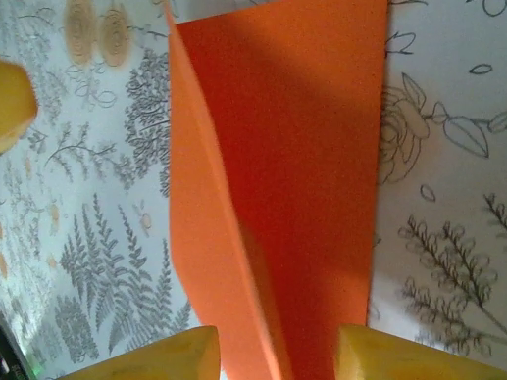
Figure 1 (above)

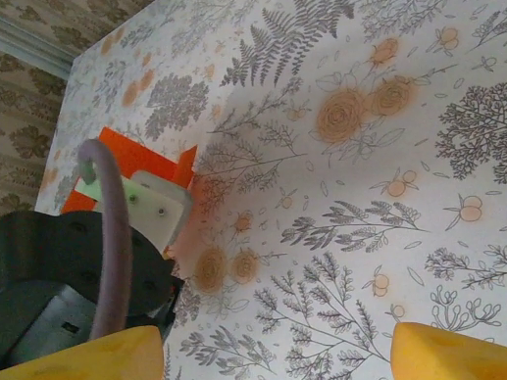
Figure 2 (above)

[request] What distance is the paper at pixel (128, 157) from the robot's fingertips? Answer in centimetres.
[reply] 30.3
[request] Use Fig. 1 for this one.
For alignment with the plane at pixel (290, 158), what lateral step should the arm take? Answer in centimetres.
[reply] 0.4 to the right
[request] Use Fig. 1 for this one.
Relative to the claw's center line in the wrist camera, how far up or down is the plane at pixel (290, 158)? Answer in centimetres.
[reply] 3.3 up
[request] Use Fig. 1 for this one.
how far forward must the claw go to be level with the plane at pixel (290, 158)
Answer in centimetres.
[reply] 4.1
